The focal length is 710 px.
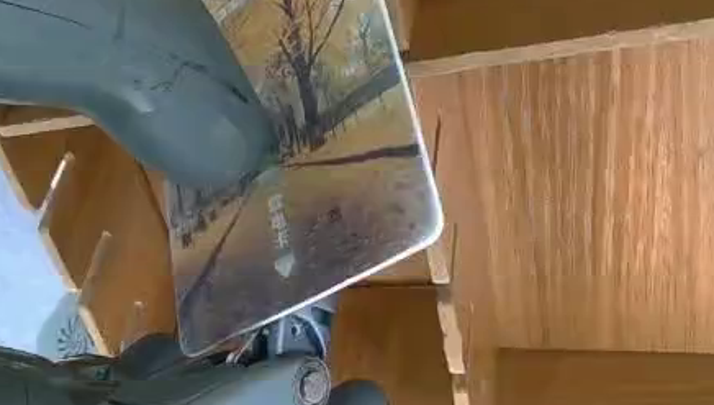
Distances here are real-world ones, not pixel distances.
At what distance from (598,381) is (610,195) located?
64mm

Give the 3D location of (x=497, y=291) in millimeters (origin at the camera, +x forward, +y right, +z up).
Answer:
(218, 40, -26)

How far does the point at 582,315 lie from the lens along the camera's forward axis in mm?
217

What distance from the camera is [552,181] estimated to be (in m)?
0.20

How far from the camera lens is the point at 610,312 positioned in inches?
8.43

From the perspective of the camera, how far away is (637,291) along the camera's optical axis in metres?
0.21

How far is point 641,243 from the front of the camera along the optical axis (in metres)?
0.20

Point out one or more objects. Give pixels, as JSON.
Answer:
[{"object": "card", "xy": [307, 131]}]

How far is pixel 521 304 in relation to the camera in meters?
0.22

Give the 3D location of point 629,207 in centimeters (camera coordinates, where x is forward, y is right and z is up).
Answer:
(19.5, 6.9, -0.2)

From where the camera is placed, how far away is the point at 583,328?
0.720ft

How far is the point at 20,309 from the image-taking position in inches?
101.74
